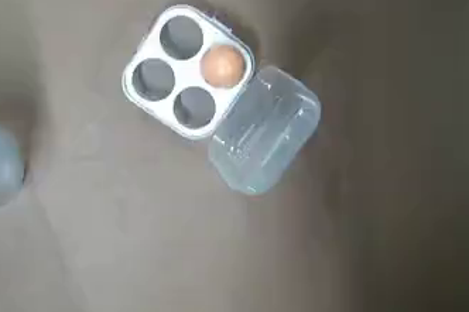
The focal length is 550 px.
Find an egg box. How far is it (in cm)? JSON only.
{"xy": [259, 119], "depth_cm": 49.3}
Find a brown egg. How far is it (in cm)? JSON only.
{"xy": [222, 67], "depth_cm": 49.0}
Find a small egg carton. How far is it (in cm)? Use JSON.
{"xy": [165, 84], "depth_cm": 53.1}
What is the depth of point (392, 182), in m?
0.573
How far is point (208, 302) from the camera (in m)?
0.603
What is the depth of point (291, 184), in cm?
57.3
